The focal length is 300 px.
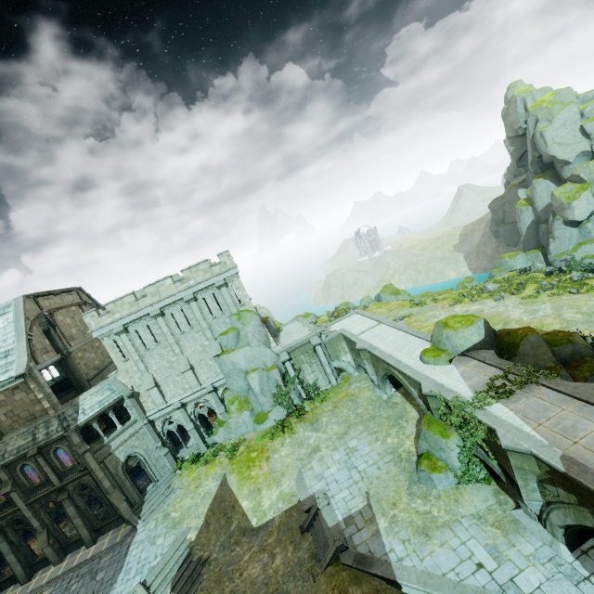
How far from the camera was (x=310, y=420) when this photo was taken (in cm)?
2728

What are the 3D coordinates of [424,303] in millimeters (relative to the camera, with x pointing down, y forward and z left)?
(954, 40719, -17496)

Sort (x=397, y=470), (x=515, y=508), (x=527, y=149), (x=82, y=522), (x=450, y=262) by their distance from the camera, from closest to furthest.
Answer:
(x=515, y=508), (x=397, y=470), (x=82, y=522), (x=527, y=149), (x=450, y=262)

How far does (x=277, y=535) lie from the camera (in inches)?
744

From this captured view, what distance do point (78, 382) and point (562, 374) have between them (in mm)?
37100

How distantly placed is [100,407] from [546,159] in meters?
54.4

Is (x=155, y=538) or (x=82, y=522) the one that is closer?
(x=155, y=538)

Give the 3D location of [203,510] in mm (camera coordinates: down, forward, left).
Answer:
(15778, 22000, 6909)

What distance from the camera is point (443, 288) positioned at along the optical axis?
66.6 metres

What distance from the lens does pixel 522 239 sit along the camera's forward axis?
139ft

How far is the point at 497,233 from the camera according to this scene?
61531 millimetres

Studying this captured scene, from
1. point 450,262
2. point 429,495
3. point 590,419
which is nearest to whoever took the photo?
point 590,419

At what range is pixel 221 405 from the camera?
94.7ft

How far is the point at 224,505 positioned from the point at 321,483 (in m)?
7.73

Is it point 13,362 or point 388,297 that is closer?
point 13,362

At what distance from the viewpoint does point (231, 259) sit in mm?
28000

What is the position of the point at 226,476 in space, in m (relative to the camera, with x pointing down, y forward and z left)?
(14.38, 23.78, 5.61)

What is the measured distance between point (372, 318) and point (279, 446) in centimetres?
1499

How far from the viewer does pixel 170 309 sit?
27.5 meters

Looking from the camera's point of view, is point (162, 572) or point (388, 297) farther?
point (388, 297)

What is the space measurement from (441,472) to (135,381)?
25.4 m

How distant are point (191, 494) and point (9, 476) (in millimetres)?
13474

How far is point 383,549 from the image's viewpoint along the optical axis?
1491 centimetres
